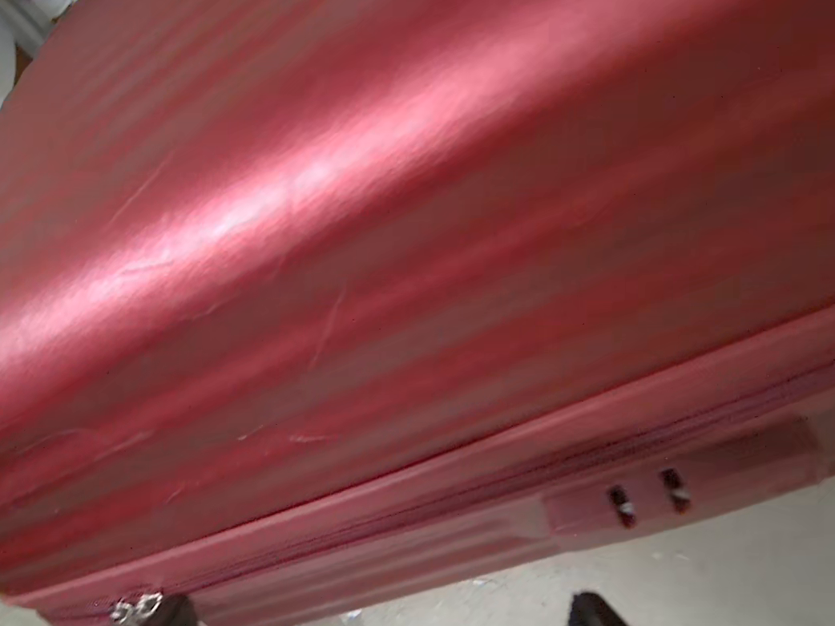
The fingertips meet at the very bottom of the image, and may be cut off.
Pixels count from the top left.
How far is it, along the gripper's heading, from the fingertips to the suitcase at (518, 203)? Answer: approximately 4.1 centimetres
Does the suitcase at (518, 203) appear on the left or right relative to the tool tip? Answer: right
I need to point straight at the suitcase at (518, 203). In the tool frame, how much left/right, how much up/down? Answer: right: 2.7 centimetres and up: 5.9 centimetres
